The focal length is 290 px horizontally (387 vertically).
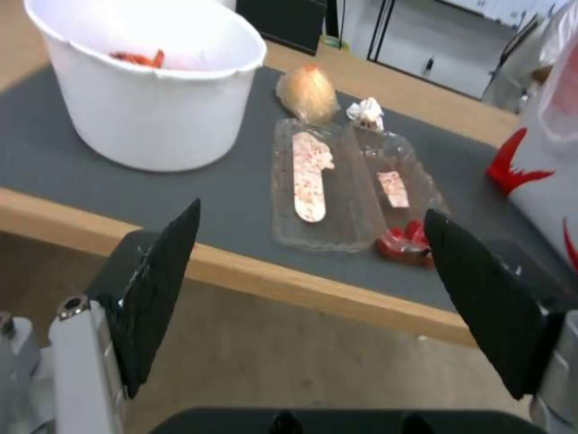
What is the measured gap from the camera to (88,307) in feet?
0.232

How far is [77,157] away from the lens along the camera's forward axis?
0.287 m

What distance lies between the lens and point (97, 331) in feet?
0.222

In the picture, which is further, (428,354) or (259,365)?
(428,354)

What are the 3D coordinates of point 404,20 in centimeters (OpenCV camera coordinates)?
(117.5, -148.7, 294.7)

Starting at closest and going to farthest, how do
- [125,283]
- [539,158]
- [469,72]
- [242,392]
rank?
[125,283] → [539,158] → [242,392] → [469,72]

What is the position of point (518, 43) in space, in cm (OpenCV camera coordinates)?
(163.5, -92.4, 206.1)

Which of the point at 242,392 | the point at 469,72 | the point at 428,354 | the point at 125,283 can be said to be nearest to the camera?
the point at 125,283

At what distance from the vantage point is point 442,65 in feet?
10.408

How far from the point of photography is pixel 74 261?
1.061m

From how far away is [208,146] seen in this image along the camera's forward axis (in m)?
0.309

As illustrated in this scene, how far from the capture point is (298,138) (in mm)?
403

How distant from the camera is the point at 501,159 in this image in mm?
493

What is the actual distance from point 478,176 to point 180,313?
977mm

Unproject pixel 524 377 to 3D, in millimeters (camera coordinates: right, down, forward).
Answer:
(63, 32, 77)

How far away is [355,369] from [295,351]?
23.4 cm

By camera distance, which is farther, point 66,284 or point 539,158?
point 66,284

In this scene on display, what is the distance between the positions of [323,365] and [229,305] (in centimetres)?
39.2

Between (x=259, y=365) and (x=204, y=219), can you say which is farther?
(x=259, y=365)

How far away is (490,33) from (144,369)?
391.2 centimetres

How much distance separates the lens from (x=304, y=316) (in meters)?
1.197

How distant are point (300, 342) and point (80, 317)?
110.6cm

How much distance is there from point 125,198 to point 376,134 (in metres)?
0.337
